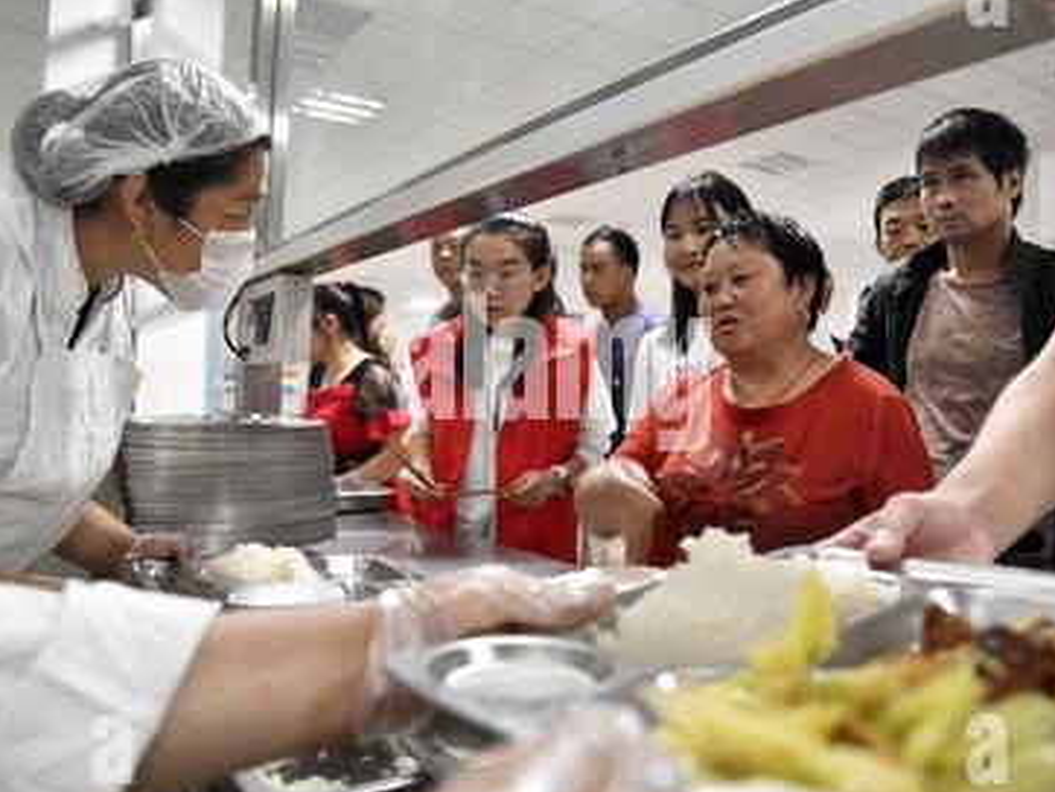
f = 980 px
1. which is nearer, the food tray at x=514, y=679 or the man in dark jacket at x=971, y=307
food tray
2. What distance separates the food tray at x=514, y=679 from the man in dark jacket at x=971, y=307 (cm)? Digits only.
136.9
